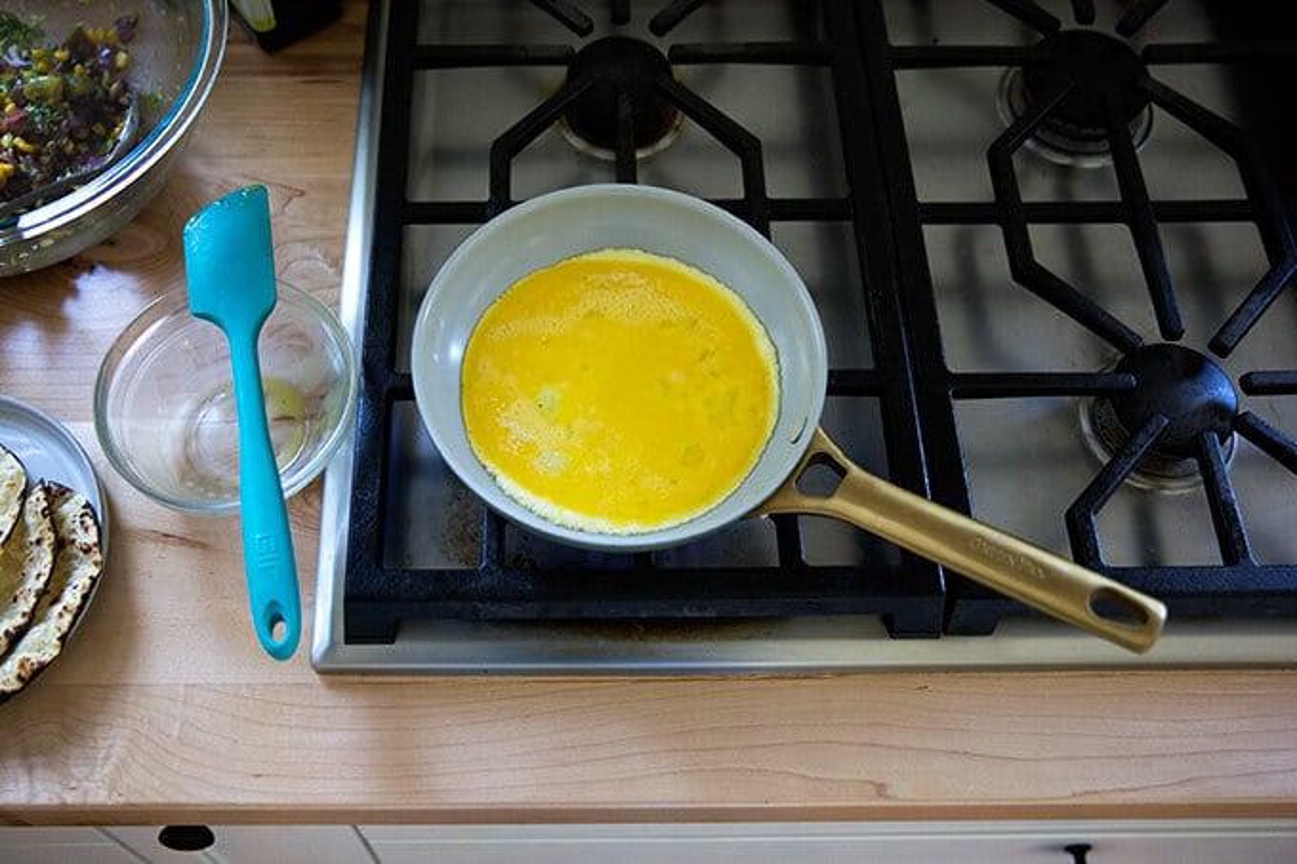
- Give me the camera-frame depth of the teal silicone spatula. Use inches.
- 41.8in
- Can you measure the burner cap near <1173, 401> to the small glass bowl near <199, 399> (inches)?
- 23.1in
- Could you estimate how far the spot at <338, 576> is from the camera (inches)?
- 41.8in
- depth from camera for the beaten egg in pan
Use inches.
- 42.2in
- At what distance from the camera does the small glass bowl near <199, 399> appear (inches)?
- 44.4in
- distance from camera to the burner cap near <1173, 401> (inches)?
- 42.7in
